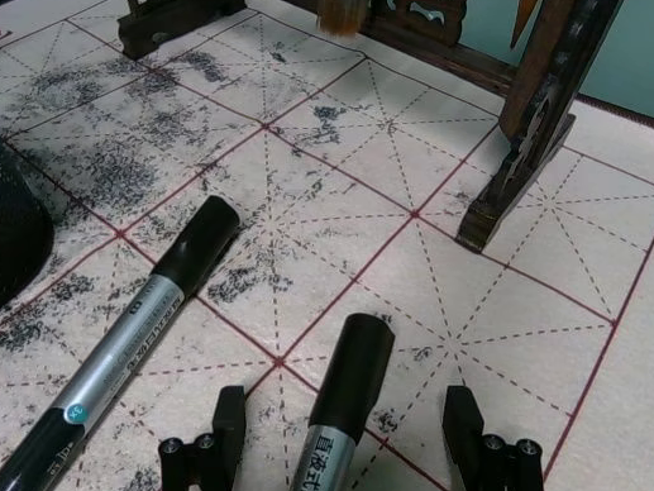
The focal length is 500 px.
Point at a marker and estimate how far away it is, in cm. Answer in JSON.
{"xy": [37, 465], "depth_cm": 15.7}
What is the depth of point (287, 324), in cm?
20.5
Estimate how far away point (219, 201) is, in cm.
22.2
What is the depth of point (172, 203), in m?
0.245
